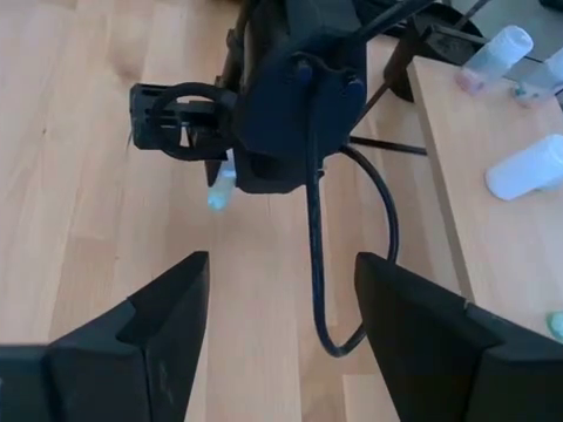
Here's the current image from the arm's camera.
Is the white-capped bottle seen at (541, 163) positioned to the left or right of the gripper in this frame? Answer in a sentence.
With the gripper as reference, the white-capped bottle seen at (541, 163) sits to the right.
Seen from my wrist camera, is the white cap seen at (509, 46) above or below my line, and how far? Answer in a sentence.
In the wrist view, the vertical jog that puts the tool tip in line with the white cap seen at (509, 46) is 7 cm up.
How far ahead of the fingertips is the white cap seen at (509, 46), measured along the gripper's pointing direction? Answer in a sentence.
The white cap seen at (509, 46) lies ahead of the gripper tips, along the gripper axis, by 29 cm.
